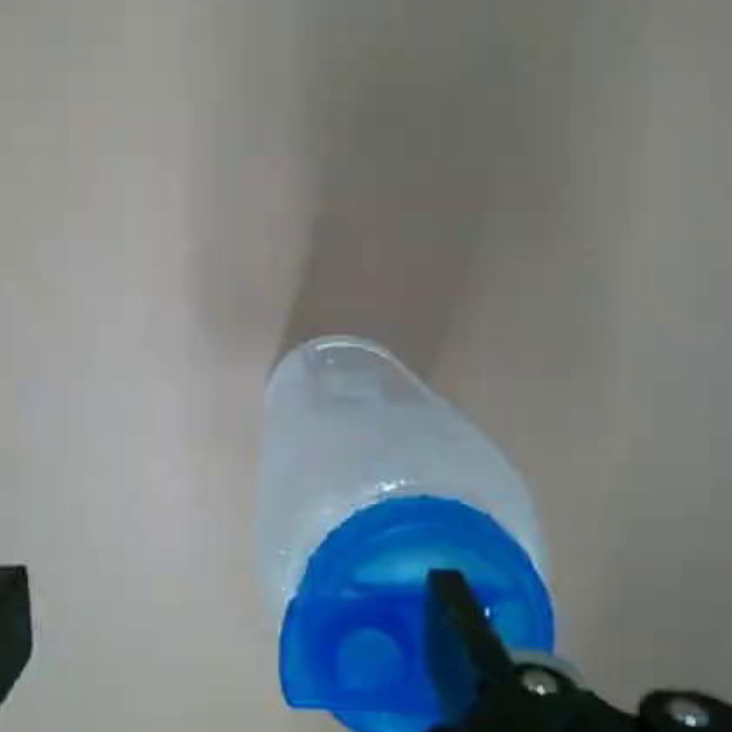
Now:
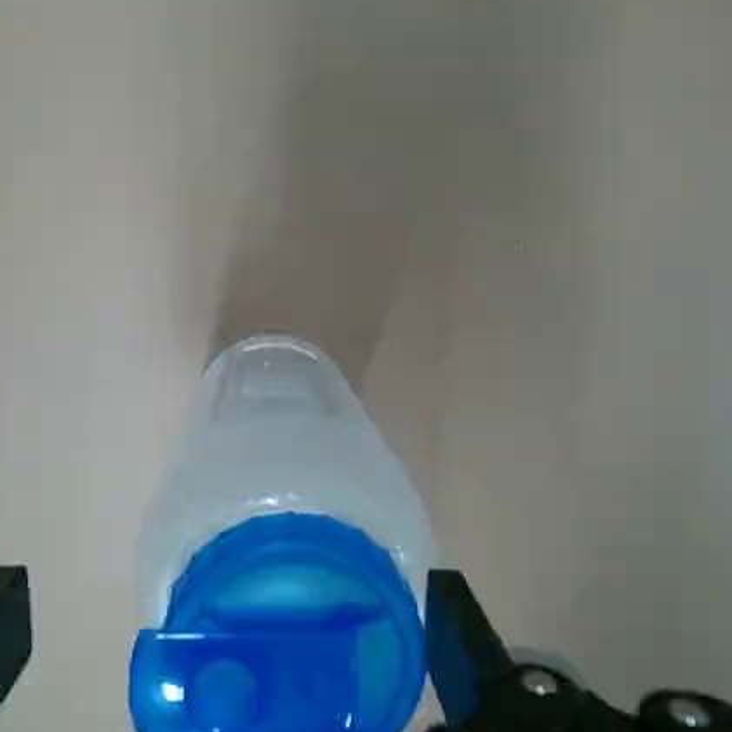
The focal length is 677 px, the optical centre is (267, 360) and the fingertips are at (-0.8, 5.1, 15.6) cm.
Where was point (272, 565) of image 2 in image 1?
[407, 543]
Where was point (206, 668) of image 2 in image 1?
[350, 635]
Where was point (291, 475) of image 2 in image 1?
[412, 463]
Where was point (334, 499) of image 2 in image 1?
[455, 485]
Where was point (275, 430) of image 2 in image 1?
[376, 423]
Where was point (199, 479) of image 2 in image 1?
[320, 467]
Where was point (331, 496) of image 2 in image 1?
[451, 482]
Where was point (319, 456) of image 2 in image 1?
[428, 447]
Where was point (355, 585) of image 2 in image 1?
[485, 562]
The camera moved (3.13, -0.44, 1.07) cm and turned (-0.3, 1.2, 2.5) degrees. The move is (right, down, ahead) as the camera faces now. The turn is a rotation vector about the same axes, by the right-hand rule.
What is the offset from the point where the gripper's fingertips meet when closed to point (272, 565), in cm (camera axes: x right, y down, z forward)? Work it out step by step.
Match in image 1: (407, 543)
Lens distortion: small
Corrected for the turn = (407, 543) rotated by (0.3, -1.2, -2.5) degrees = (400, 533)
Disparity in x = 400 − 272 = 128 px
Pixels from centre = 400 − 267 = 133 px
Depth = (focal length × move right − pixels from centre × move ahead) / disparity = (677 × 3.13 − 133 × 1.07) / 128 = (2119.01 − 142.31) / 128 = 1976.7 / 128 = 15.4 cm
Right of the camera = (x − centre x) × depth / focal length = (272 − 267) × 15.4 / 677 = 0.1 cm
Down from the camera = (y − centre y) × depth / focal length = (565 − 360) × 15.4 / 677 = 4.7 cm
Offset = (right, down, depth) − fingertips = (0.1, 4.7, 15.4) − (-0.8, 5.1, 15.6) = (0.9, -0.4, -0.2) cm
Would the fingertips close on that exact spot? yes
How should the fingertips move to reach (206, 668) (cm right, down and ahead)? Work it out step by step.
Match in image 1: (350, 635)
Lens distortion: small
Corrected for the turn = (350, 635) rotated by (0.3, -1.2, -2.5) degrees = (347, 627)
Disparity in x = 347 − 206 = 141 px
Pixels from centre = 347 − 267 = 80 px
Depth = (focal length × move right − pixels from centre × move ahead) / disparity = (677 × 3.13 − 80 × 1.07) / 141 = (2119.01 − 85.6) / 141 = 2033.41 / 141 = 14.4 cm
Right of the camera = (x − centre x) × depth / focal length = (206 − 267) × 14.4 / 677 = -1.3 cm
Down from the camera = (y − centre y) × depth / focal length = (668 − 360) × 14.4 / 677 = 6.6 cm
Offset = (right, down, depth) − fingertips = (-1.3, 6.6, 14.4) − (-0.8, 5.1, 15.6) = (-0.5, 1.5, -1.2) cm
Would the fingertips close on that exact spot? maybe
